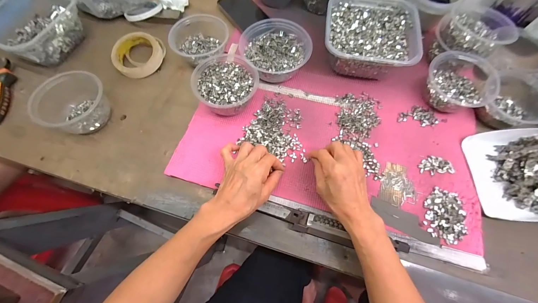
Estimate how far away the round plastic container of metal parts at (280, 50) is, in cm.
46.7
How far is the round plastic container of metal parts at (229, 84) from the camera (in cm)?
43.2
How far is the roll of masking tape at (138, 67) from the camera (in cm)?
48.9
